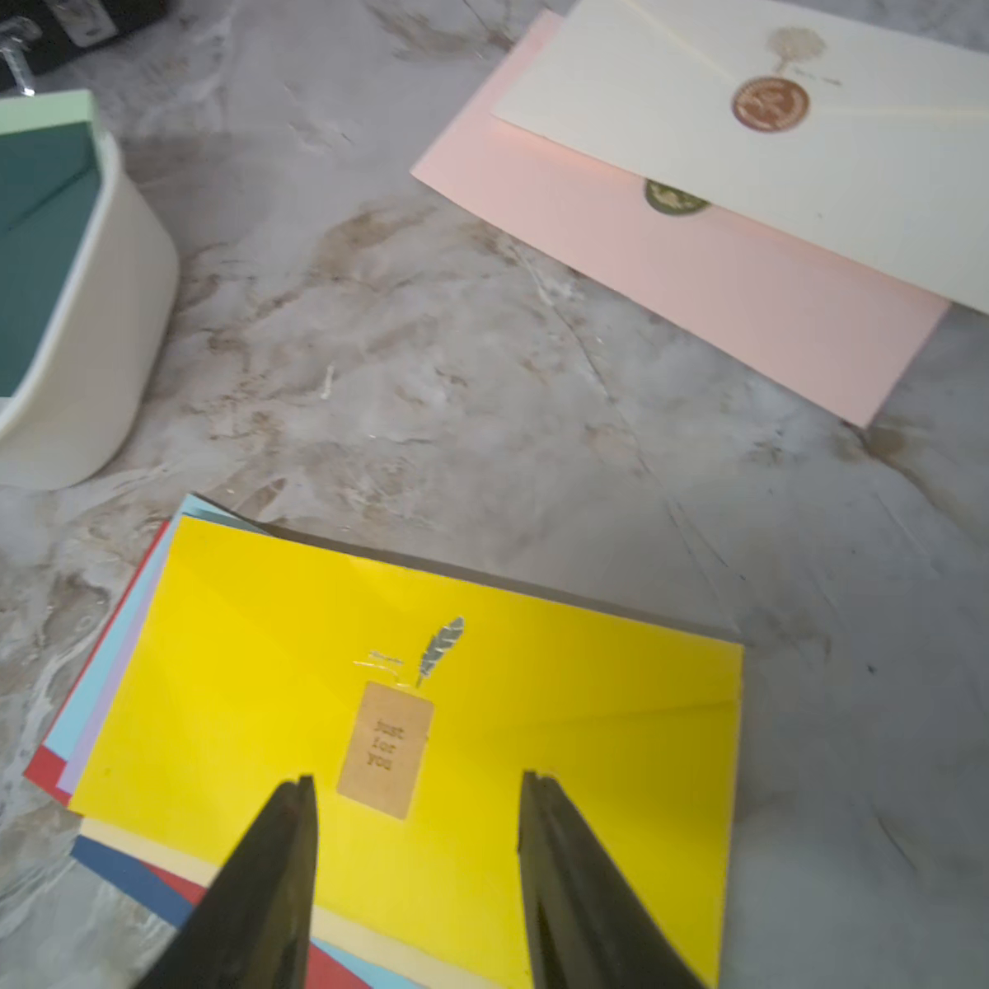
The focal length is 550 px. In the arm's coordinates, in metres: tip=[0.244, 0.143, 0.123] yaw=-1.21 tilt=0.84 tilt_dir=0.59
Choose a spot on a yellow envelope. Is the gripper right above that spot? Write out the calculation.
Yellow envelope: pixel (494, 685)
Where the gripper would land: (493, 758)
Error right in the image ≈ 0.001 m
Error up in the image ≈ 0.022 m
Image right, in the arm's axes = (cos(yaw), sin(yaw)) = (cos(-1.21), sin(-1.21)) = (0.353, -0.936)
Image up, in the arm's axes = (-sin(yaw), cos(yaw)) = (0.936, 0.353)
Move = error right × image right + error up × image up = 0.001 × (0.353, -0.936) + 0.022 × (0.936, 0.353) = (0.021, 0.007) m
Goal = tip + move = (0.244, 0.143) + (0.021, 0.007) = (0.265, 0.150) m
Distance to move = √(0.021² + 0.007²) = 0.022 m
Lined up (within 0.02 m)? 0.022 ≥ 0.02, so no
